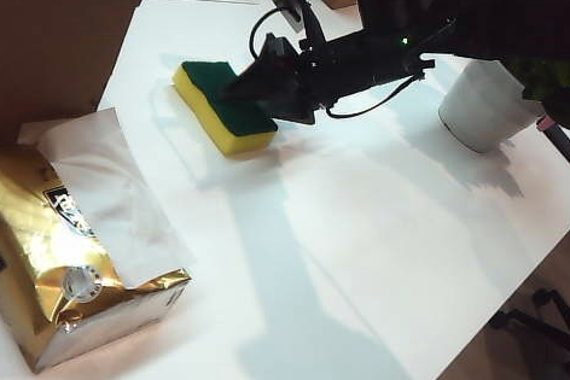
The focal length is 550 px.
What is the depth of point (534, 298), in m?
2.486
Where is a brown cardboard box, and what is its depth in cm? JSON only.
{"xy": [6, 35], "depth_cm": 29.5}
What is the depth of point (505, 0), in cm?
44.5
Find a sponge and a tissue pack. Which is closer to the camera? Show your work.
Sponge: pixel (238, 126), depth ≈ 55.8 cm
Tissue pack: pixel (45, 267), depth ≈ 31.8 cm
Comparison: 31.8 < 55.8
Closer: tissue pack
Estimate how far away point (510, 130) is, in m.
0.890
